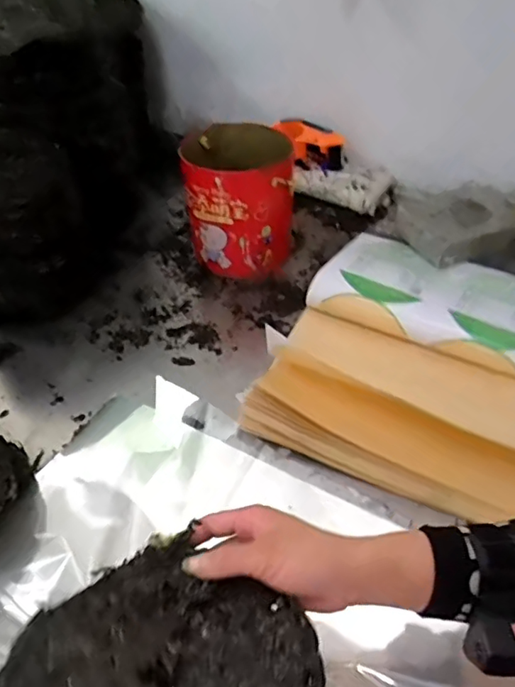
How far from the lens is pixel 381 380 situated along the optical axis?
77.0 centimetres

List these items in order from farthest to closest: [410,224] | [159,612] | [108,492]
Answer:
[410,224]
[108,492]
[159,612]

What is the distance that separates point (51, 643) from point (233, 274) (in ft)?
2.06

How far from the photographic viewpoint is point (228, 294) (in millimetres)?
867

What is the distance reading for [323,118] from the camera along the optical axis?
3.679ft

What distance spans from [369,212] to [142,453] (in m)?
0.62

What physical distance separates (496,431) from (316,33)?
0.74 meters

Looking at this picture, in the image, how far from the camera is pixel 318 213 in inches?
39.49

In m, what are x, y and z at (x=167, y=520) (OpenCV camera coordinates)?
(-0.103, 0.202, 0.628)

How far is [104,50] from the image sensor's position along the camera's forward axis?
2.650 feet

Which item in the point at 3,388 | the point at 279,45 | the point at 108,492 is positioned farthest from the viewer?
the point at 279,45

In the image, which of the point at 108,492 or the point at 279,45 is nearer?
the point at 108,492

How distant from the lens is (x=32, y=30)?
71.7cm

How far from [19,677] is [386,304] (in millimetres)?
587

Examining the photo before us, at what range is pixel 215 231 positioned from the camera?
0.84 meters

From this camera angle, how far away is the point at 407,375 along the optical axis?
761mm

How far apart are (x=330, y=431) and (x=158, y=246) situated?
531mm

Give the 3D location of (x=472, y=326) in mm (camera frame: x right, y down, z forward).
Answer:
(281, -22, 720)

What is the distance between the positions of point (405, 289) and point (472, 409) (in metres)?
0.18

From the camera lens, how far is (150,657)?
13.79 inches

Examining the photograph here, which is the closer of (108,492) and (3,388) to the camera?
(108,492)

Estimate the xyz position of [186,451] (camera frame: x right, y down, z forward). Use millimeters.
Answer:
(-84, 126, 645)

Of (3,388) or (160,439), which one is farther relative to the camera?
(3,388)
